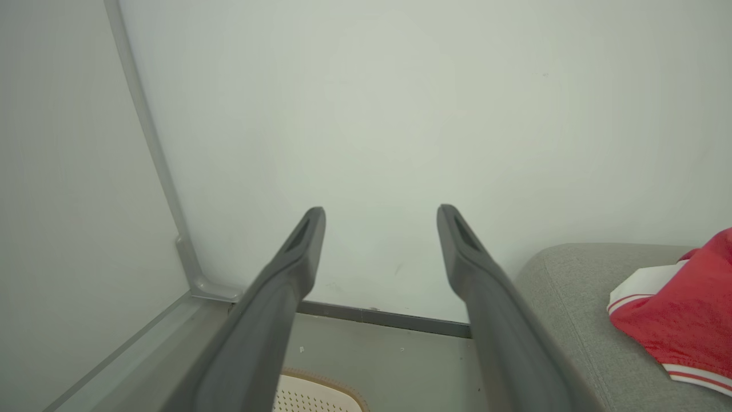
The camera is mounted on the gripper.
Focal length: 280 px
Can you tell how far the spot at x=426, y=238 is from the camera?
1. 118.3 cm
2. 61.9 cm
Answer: 2
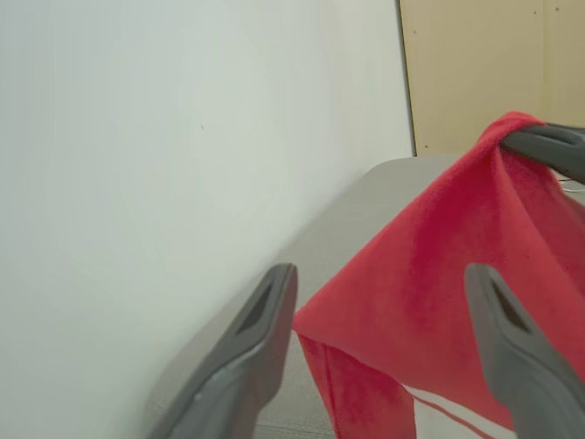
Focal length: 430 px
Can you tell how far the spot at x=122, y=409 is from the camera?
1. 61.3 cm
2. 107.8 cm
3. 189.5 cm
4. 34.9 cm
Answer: 1
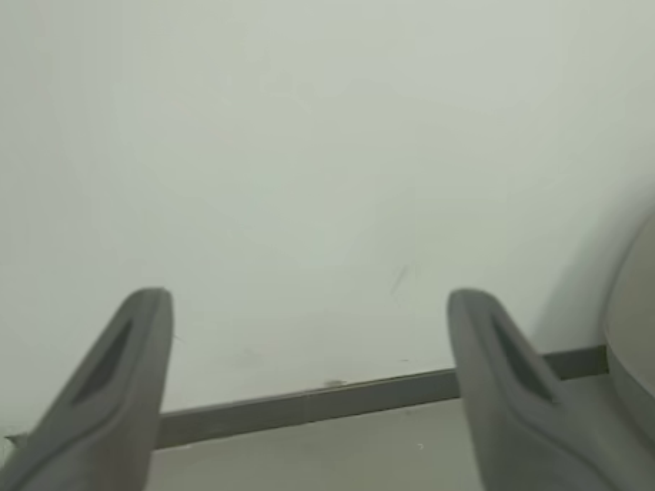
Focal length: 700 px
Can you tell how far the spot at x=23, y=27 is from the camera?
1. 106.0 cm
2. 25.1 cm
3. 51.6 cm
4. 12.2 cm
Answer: 3
